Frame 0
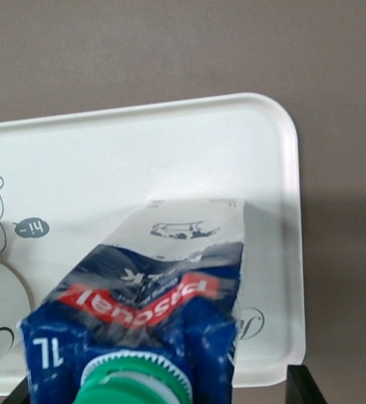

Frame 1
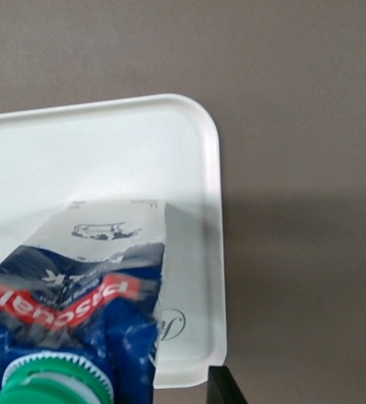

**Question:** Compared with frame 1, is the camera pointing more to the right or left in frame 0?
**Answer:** left

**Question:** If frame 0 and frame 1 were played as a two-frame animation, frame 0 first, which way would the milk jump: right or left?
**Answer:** left

